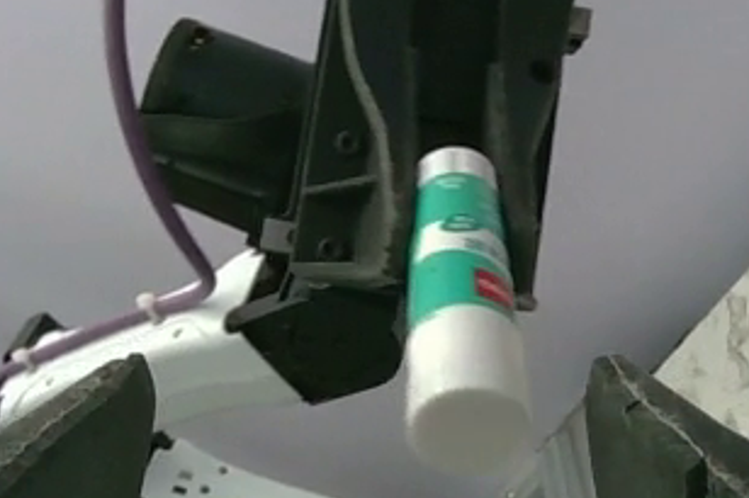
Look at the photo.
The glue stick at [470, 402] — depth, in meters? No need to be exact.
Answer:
0.14 meters
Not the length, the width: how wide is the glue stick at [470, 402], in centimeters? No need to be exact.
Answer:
2 centimeters
